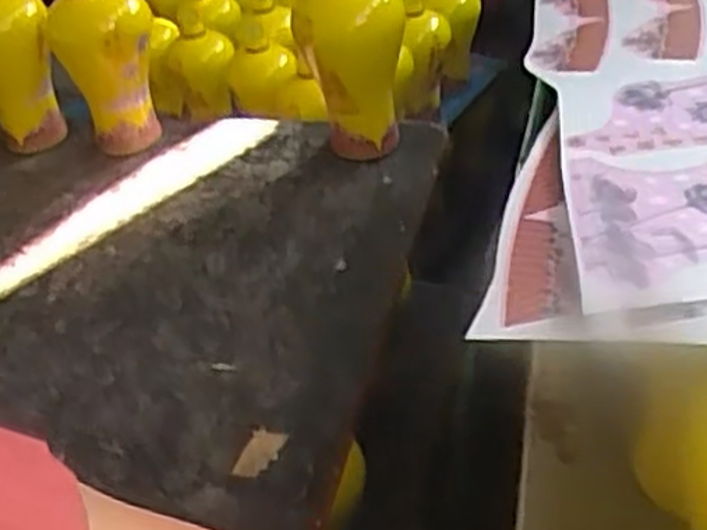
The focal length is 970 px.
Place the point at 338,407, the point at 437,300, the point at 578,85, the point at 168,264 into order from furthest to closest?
the point at 437,300 > the point at 168,264 > the point at 338,407 > the point at 578,85

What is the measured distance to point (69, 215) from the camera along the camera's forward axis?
2.992ft

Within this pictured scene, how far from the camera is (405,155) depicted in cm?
91.8

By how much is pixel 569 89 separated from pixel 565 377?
196 mm

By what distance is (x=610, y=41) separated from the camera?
0.492m

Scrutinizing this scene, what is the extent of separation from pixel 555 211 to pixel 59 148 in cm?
72.1

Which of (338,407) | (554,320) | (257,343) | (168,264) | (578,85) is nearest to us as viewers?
(554,320)

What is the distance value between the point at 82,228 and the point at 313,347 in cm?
29.7

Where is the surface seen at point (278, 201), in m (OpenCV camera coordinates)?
(-0.070, -0.059, 0.891)

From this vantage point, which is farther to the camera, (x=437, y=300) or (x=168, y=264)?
(x=437, y=300)

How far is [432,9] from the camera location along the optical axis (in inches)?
50.29

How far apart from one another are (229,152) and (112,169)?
118 millimetres

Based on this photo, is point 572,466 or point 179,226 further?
point 179,226

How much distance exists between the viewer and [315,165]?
935 millimetres

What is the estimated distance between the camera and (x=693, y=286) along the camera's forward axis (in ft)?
1.091

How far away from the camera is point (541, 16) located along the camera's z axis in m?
0.543

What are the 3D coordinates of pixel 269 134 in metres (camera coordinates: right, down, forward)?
(-0.085, -0.133, 0.978)

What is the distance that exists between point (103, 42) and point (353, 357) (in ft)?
1.280

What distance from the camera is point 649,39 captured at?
0.480 m

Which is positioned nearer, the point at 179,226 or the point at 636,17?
the point at 636,17

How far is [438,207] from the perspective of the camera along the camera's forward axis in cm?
144.2

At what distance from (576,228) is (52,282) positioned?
0.575 metres

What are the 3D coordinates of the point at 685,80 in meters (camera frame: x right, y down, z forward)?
(0.151, -0.084, 0.445)
